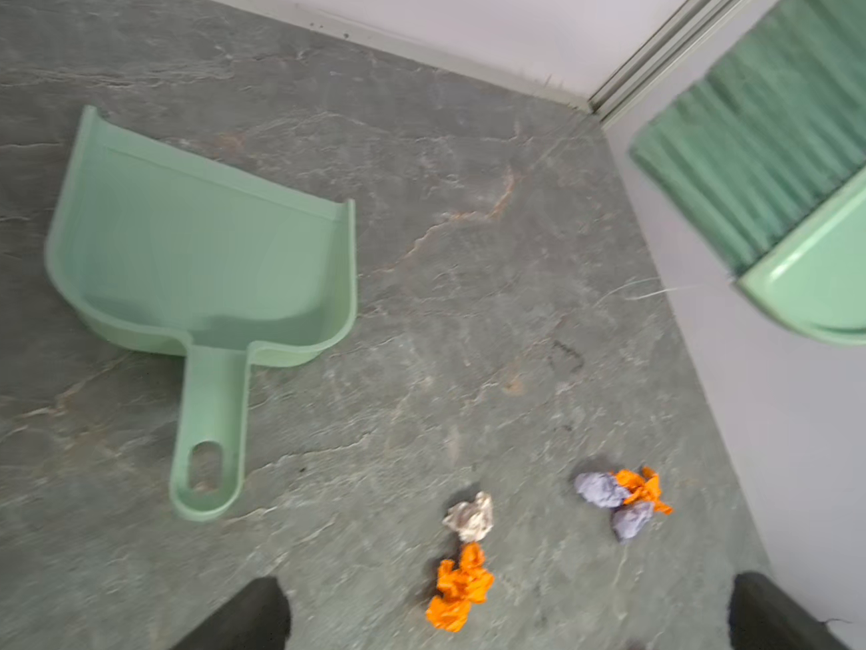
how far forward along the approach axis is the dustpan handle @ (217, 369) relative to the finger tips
13.9 cm
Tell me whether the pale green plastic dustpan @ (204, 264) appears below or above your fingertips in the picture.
above
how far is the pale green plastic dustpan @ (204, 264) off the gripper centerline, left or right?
16.8 cm left
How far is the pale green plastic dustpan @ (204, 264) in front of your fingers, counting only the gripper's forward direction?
19.5 cm
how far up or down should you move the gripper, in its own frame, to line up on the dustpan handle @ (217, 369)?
2.3 cm down
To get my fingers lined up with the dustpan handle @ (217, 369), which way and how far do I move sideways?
14.0 cm left
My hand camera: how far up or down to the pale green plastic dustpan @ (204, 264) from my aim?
1.2 cm up
